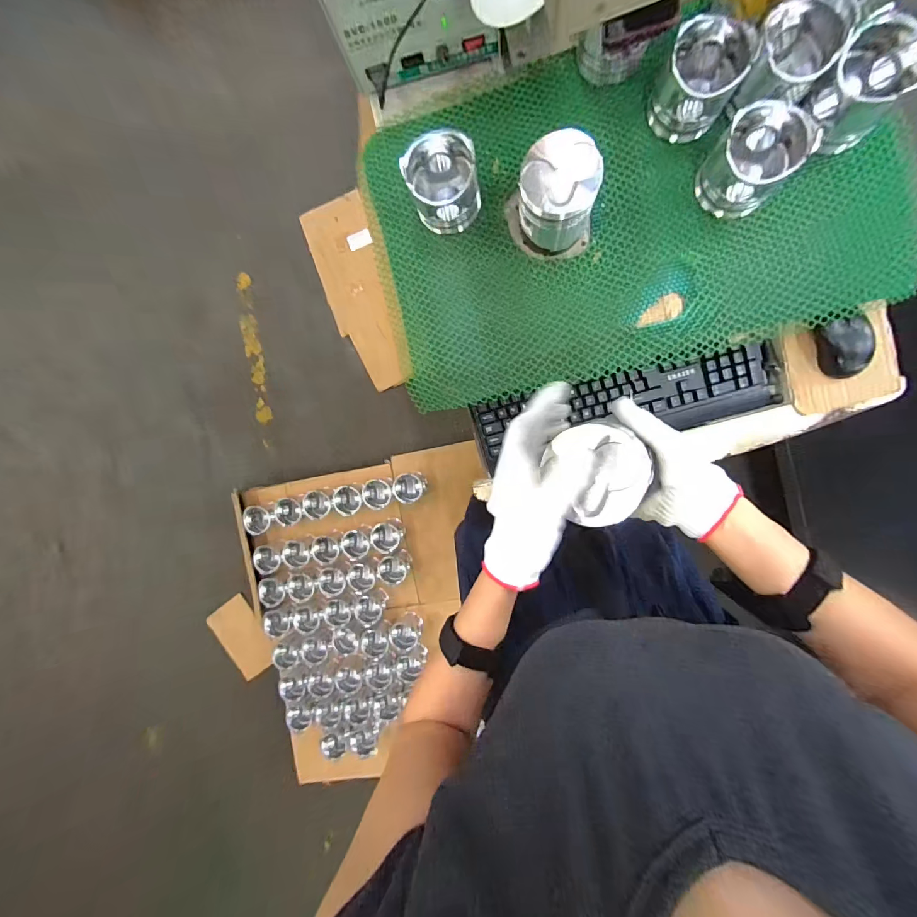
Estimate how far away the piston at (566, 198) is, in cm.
48.5
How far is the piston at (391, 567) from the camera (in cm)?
123.8
